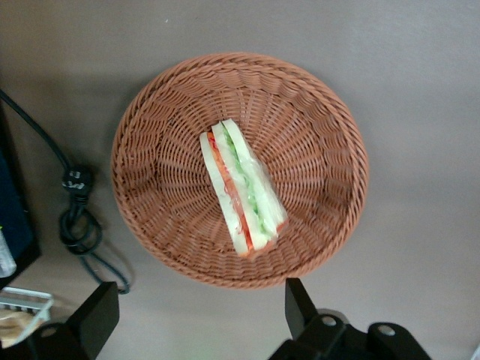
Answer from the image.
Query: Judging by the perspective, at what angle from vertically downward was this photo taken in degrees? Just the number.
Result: 23
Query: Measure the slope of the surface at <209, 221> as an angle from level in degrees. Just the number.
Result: 5
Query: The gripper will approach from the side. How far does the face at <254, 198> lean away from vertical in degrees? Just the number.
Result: 41
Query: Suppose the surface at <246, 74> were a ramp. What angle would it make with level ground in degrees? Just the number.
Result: 62
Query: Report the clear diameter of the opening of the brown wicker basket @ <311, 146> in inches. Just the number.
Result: 10.7
